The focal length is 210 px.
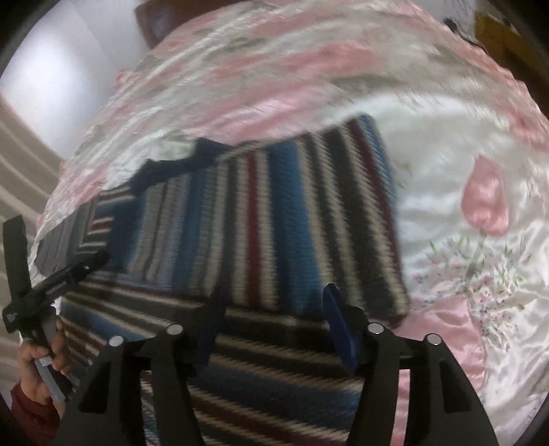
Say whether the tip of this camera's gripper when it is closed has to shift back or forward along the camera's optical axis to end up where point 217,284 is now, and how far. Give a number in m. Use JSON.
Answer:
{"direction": "forward", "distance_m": 0.042}

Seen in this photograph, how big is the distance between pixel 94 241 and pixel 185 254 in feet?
0.780

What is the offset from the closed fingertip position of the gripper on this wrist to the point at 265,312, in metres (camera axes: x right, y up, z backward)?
(-0.008, -0.022, -0.019)

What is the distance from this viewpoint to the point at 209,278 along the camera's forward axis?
0.177 metres

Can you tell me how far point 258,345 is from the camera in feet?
0.458

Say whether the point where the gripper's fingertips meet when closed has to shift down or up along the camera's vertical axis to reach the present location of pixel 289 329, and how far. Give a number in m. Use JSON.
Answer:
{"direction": "down", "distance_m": 0.031}

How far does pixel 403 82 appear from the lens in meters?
0.194

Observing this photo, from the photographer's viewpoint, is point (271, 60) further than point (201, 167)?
Yes

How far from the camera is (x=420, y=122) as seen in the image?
163 mm

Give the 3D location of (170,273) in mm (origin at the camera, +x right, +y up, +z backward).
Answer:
(-107, -41, -196)

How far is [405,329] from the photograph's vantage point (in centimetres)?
10.9

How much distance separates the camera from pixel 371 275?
11.7cm

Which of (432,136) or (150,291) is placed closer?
(432,136)

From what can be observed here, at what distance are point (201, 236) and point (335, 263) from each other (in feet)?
0.428

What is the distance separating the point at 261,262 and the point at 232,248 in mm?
32

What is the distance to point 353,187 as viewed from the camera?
14.6cm

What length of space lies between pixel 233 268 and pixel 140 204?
19.8 cm

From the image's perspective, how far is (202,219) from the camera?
208mm

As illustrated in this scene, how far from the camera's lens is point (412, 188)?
5.82 inches

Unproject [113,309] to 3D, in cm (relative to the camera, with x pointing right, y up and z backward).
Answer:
(-20.8, -9.9, -19.9)

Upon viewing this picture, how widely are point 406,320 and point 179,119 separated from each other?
0.443 m

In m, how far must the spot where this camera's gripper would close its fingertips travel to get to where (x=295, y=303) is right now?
0.022

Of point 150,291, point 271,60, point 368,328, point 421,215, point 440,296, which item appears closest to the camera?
point 368,328

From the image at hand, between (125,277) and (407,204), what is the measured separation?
0.319m

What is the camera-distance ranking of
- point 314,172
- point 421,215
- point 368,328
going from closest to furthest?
point 368,328
point 421,215
point 314,172

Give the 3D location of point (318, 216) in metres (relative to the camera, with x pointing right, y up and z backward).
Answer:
(0.033, 0.013, -0.156)

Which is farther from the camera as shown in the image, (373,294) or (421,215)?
(421,215)
